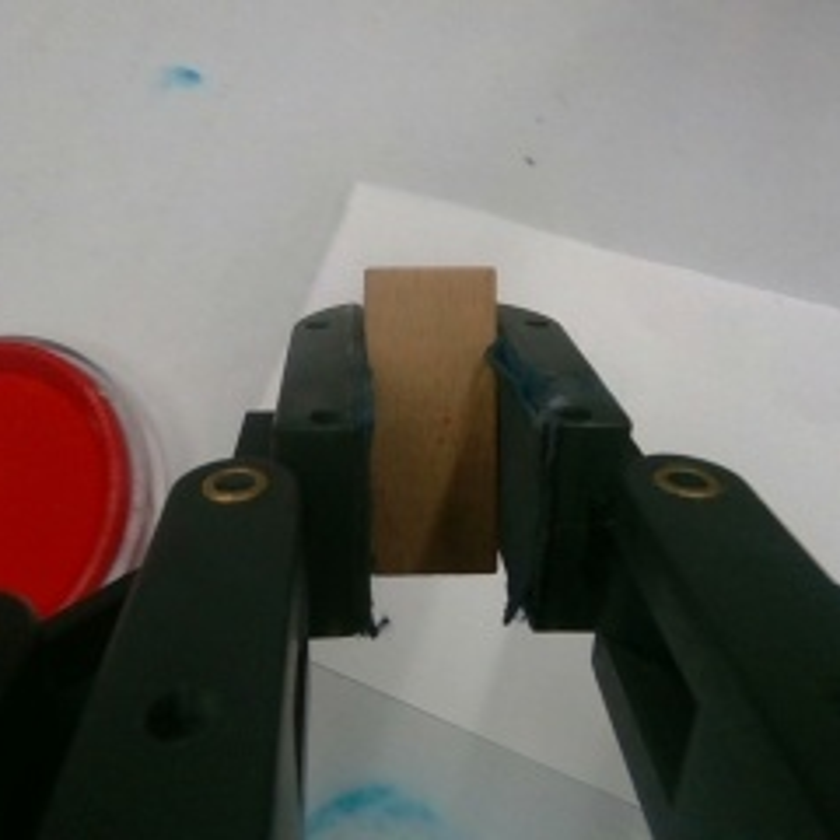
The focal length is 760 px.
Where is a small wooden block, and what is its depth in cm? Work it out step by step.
Position in the image: (428, 306)
Endpoints: (430, 271), (430, 572)
Size in the image = 572 - 271 = 301 px
True size ~ 3.7 cm
Depth = focal length * true size / size in the image = 760 * 3.7 / 301 = 9.3 cm
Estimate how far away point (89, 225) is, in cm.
19.8
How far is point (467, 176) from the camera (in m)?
0.185
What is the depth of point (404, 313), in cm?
9.3
